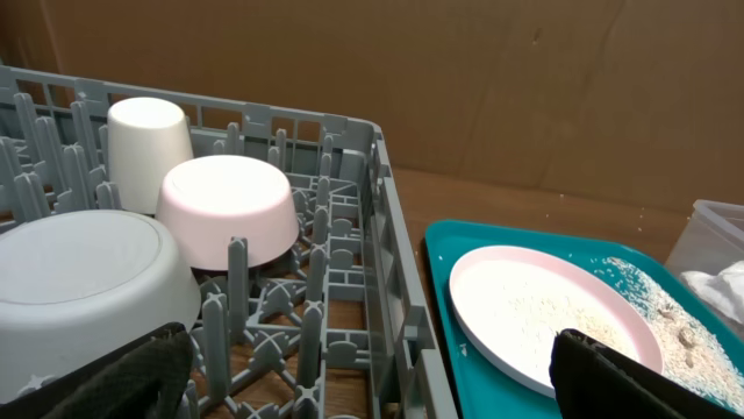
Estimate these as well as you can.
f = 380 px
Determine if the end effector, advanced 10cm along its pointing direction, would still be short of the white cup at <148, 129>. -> yes
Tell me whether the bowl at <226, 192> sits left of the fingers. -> yes
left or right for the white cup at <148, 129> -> Left, as far as I can tell.
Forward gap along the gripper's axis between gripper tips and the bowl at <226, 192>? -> 19.5cm more.
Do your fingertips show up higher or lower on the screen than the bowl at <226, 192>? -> In the picture, the fingertips appear lower than the bowl at <226, 192>.
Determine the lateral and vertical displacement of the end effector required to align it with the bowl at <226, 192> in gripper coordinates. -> It's 11.2cm to the left and 4.3cm down in the gripper's frame.
